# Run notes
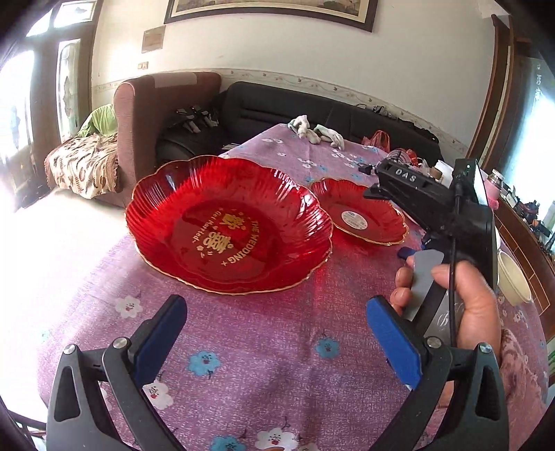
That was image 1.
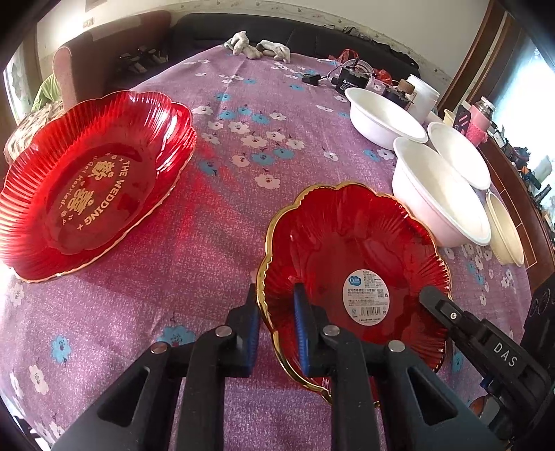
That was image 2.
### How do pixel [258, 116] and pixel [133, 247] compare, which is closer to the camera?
Pixel [133, 247]

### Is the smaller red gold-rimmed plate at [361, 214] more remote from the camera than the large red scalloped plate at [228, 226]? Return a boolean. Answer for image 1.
True

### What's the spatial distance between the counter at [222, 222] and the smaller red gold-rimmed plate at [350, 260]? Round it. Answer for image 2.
10 centimetres

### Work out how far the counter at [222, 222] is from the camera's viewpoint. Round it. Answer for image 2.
15 centimetres

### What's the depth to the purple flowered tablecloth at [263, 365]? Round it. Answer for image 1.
13 centimetres

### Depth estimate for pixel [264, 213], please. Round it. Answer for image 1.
27 centimetres

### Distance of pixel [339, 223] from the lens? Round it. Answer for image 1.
29 centimetres

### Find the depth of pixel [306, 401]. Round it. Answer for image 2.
10 centimetres

